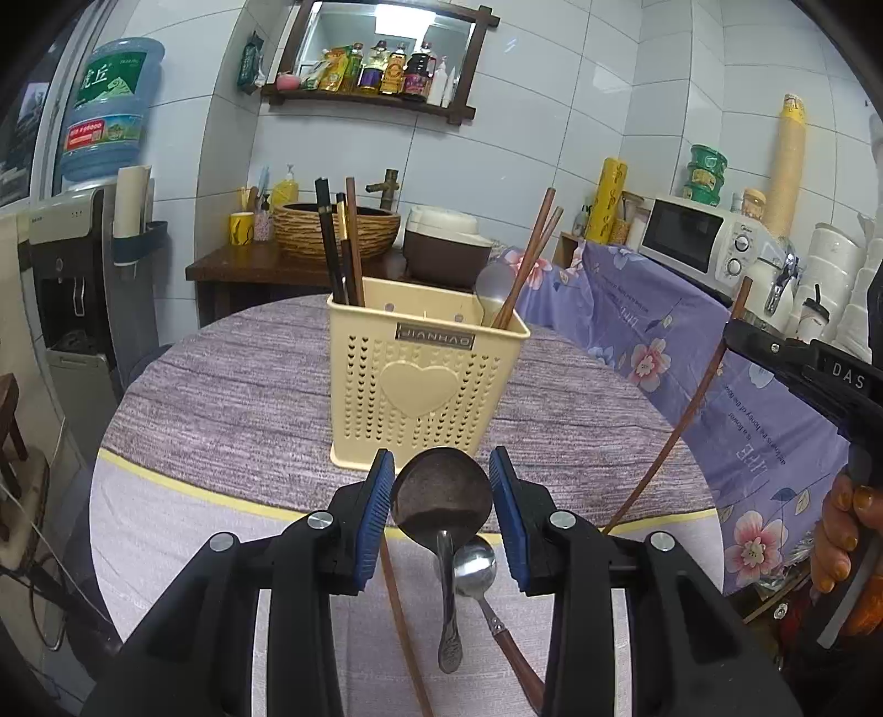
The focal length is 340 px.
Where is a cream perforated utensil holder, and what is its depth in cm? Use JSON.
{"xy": [427, 380], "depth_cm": 24.4}
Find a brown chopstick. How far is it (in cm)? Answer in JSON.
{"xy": [400, 613], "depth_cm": 18.3}
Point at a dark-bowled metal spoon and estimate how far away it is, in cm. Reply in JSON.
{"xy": [441, 499], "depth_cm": 11.0}
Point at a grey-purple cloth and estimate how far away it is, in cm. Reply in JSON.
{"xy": [231, 397], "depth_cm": 32.4}
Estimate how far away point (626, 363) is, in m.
0.880
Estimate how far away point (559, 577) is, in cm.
6.1
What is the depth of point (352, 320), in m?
0.216
